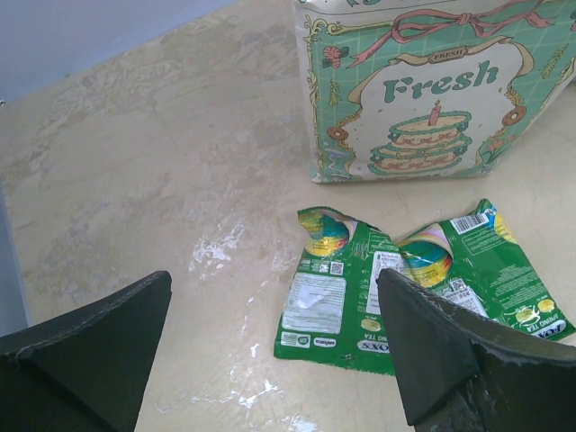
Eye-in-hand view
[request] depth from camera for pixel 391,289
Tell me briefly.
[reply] Around 13.1 cm.
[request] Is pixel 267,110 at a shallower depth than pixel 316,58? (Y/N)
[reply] N
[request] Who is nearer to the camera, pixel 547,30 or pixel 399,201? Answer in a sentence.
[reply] Pixel 547,30 is closer to the camera.
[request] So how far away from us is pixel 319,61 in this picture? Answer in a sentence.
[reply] That's 23.1 cm.
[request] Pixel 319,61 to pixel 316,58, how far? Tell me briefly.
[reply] Close to 0.3 cm.
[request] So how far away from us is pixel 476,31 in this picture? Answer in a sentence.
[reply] It's roughly 21.1 cm from the lens.
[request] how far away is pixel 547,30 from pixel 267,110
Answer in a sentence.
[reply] It's about 31.1 cm.
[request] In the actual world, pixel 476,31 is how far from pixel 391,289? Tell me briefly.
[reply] Roughly 17.9 cm in a straight line.
